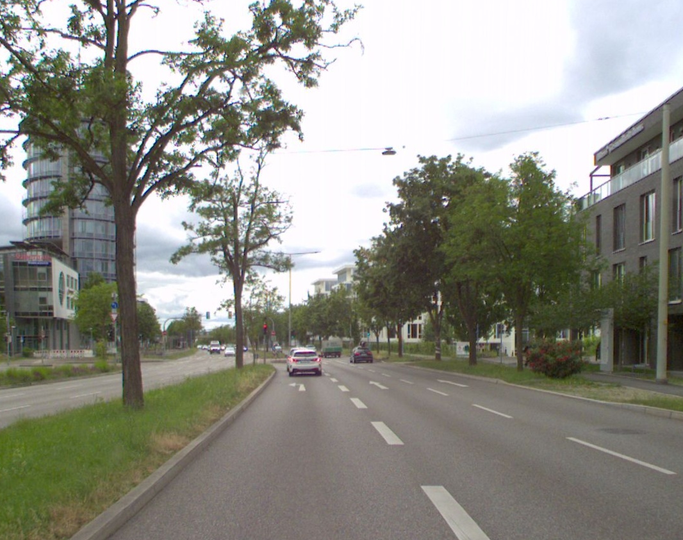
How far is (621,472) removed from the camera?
7.36 meters

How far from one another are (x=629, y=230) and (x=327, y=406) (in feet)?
92.5

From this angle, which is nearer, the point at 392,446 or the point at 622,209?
the point at 392,446

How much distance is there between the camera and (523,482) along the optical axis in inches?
267

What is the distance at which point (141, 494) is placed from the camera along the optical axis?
5.80 metres

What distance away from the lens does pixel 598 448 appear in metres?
9.11

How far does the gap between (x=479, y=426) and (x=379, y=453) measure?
3744 millimetres

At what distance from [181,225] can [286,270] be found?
6.84m

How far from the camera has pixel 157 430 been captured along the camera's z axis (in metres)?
9.35

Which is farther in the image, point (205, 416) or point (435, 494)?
point (205, 416)

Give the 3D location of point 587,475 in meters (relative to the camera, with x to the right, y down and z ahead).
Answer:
(2.85, 2.38, 7.17)

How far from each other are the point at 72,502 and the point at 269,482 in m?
2.33

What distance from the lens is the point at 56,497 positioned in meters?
5.11

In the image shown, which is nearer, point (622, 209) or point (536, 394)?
point (536, 394)

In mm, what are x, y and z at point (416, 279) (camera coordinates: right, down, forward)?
(3961, 610, 34099)

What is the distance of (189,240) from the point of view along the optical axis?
3626 centimetres

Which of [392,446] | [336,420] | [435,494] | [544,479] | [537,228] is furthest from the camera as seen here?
[537,228]

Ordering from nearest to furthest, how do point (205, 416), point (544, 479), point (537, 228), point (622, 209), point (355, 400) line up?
1. point (544, 479)
2. point (205, 416)
3. point (355, 400)
4. point (537, 228)
5. point (622, 209)

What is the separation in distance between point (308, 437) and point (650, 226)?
31376 millimetres

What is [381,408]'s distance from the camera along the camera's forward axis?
51.0 ft

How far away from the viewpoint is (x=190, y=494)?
20.8ft

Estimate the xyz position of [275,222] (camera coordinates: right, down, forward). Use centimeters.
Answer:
(-345, -227, 3179)

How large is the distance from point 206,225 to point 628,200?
80.7 ft
